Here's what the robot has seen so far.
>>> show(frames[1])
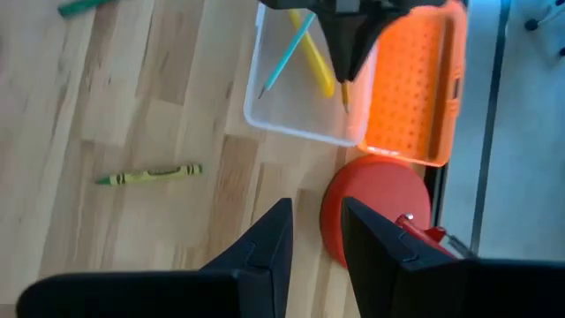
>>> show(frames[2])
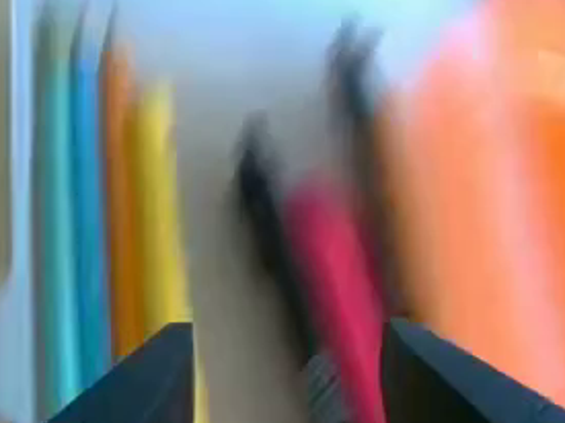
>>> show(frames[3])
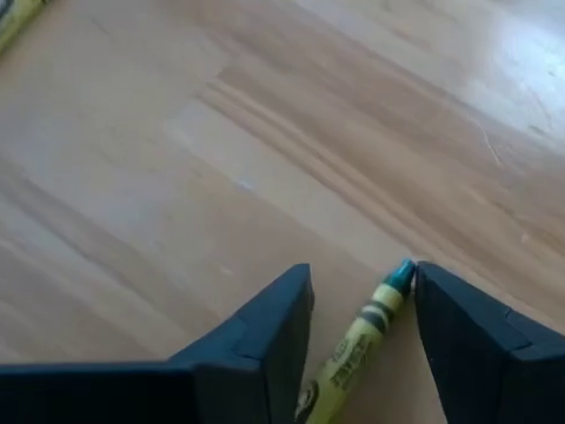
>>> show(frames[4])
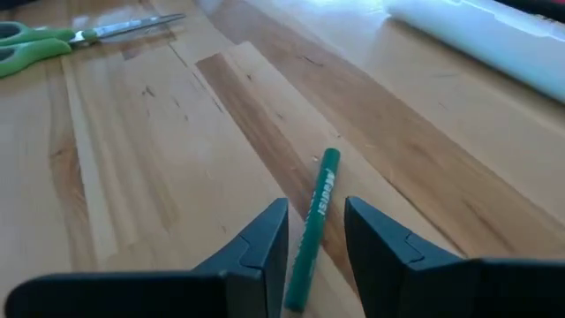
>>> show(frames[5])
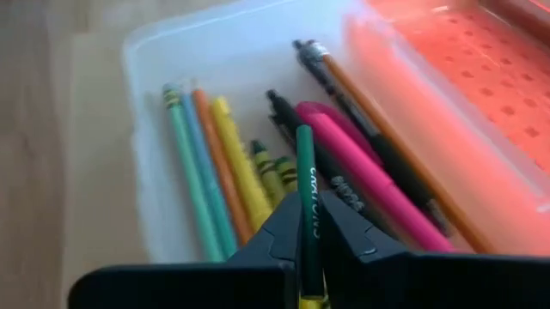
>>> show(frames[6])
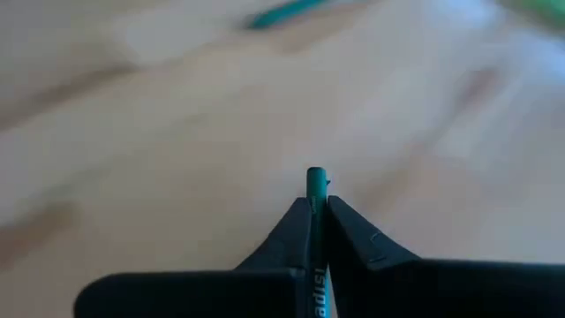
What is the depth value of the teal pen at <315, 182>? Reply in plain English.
Estimated at 108 mm.
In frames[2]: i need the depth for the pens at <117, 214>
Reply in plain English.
Roughly 165 mm.
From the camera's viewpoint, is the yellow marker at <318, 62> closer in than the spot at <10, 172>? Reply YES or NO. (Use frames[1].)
NO.
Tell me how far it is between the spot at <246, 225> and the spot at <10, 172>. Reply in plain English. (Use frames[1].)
Roughly 206 mm in a straight line.
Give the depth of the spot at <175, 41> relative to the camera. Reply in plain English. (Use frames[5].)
Maybe 216 mm.
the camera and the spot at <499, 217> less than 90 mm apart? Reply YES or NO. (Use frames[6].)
NO.
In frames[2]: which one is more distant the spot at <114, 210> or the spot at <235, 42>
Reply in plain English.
I think the spot at <235, 42>.
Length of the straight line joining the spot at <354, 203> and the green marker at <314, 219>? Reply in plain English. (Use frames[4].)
Roughly 32 mm.
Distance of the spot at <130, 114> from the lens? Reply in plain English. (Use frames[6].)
Its depth is about 140 mm.
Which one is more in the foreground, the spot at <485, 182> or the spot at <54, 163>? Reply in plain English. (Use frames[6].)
The closer one is the spot at <54, 163>.
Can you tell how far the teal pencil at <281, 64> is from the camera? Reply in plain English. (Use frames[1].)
I'd estimate 312 mm.
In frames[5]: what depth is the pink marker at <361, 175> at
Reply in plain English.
I'd say 135 mm.
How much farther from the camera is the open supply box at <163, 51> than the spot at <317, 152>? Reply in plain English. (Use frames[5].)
Close to 66 mm.
